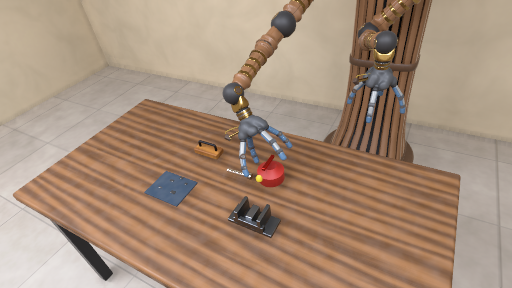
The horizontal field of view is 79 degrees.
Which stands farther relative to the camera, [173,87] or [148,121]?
[173,87]

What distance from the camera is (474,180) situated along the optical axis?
7.089 feet

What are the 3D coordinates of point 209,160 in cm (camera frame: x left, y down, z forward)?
(21.2, 7.5, 140.8)

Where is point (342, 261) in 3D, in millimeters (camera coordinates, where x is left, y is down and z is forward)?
(-272, 370, 973)

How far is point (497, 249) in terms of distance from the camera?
1.77 m

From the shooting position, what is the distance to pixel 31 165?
282.6 cm

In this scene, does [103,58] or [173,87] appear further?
[103,58]

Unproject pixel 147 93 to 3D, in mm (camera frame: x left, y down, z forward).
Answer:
(1282, -597, 3652)

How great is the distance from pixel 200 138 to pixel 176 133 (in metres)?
0.15

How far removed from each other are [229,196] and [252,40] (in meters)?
2.14

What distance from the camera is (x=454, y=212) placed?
106.5 centimetres

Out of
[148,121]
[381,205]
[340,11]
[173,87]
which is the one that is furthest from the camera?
[173,87]

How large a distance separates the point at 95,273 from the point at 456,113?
285.9cm

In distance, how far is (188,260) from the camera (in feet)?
3.39

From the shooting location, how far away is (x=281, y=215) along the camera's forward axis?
113.2 centimetres

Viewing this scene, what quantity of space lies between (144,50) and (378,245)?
3.67 meters

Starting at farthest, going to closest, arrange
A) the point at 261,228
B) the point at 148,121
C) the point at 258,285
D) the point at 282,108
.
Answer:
the point at 282,108 → the point at 148,121 → the point at 261,228 → the point at 258,285

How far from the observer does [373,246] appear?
1001 mm

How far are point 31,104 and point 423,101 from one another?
4.18 meters

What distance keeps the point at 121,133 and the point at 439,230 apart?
1.50 metres

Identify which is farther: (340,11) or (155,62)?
(155,62)

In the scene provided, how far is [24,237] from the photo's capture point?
2196 mm

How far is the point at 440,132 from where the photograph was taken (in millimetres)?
2581
